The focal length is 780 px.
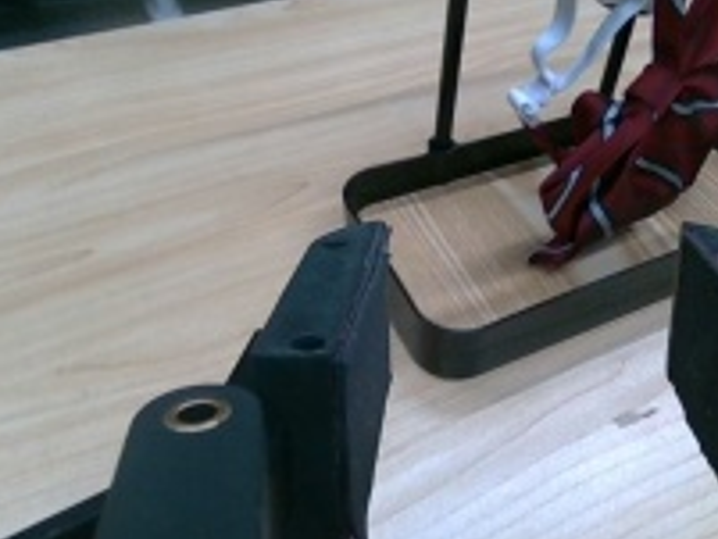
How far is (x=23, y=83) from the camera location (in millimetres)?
430

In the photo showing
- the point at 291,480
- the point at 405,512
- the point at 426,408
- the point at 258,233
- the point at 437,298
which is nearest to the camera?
the point at 291,480

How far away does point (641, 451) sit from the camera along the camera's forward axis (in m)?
0.272

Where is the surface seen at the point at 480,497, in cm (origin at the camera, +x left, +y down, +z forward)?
(-4.2, 7.7, 26.2)

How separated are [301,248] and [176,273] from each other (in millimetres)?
53

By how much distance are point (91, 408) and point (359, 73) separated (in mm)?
239

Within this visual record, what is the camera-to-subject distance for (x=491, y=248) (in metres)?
0.330

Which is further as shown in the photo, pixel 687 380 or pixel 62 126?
pixel 62 126

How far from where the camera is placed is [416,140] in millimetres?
397

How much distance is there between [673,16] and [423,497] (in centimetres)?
18.9

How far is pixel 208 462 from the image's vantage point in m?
0.064

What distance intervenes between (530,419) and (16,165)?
0.265 metres

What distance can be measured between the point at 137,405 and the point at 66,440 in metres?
0.025

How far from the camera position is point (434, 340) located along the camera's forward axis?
280mm

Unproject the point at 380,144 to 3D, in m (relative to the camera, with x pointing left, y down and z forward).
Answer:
(-0.012, -0.064, 0.395)

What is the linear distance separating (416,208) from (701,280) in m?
0.258

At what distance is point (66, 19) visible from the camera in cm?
171.5

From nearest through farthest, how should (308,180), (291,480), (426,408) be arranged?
(291,480) < (426,408) < (308,180)

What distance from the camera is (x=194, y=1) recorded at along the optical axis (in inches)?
70.14

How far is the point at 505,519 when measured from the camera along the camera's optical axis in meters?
0.256

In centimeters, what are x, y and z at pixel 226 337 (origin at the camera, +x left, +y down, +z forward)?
(5.0, 2.6, 31.1)

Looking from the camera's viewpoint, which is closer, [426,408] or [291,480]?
[291,480]

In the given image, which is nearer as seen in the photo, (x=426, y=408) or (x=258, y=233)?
(x=426, y=408)
